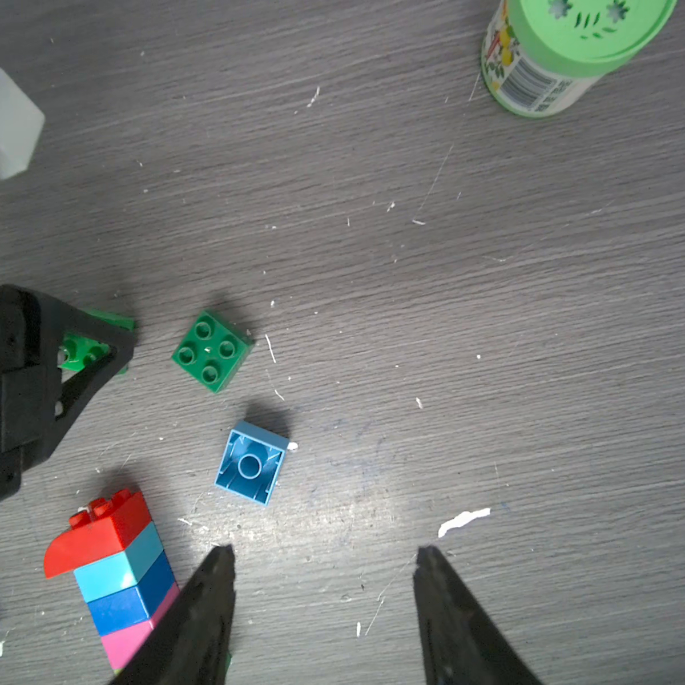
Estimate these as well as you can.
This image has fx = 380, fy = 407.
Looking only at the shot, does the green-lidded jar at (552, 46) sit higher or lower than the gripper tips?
The green-lidded jar at (552, 46) is higher in the shot.
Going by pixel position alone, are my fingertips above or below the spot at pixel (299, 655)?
The fingertips appear above the spot at pixel (299, 655) in the picture.
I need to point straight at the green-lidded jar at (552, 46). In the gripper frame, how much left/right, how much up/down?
In the gripper's frame, pointing the fingers straight at the green-lidded jar at (552, 46) calls for a shift of 93 millimeters to the right and 122 millimeters up.
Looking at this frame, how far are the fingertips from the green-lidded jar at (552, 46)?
It measures 207 millimeters.
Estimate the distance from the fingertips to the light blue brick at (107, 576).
About 181 millimeters from the light blue brick at (107, 576).
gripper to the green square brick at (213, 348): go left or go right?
My answer: left.
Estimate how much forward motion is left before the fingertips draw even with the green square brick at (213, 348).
Still 125 millimeters.
